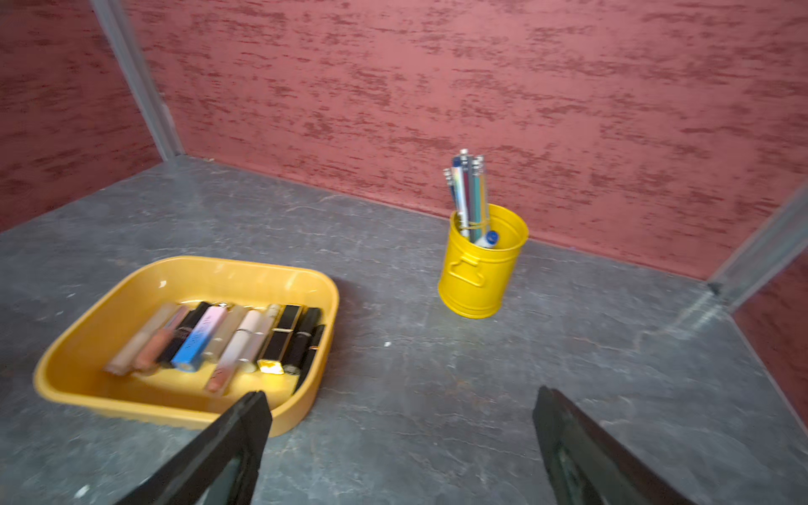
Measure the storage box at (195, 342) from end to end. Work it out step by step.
Actual span: about 25.3 cm
Edges: (69, 327), (326, 358)
Apparent span = sqrt((326 - 69)^2 + (358 - 327)^2) = 259 px
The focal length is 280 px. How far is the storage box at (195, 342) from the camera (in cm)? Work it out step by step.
Distance from the camera = focal length * actual span / apparent span = 280 * 25.3 / 259 = 27.4 cm
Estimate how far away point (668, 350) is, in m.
0.366
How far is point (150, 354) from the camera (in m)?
0.306
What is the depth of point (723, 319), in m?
0.407
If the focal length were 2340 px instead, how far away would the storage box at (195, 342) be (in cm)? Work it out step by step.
Distance from the camera = focal length * actual span / apparent span = 2340 * 25.3 / 259 = 228.6 cm
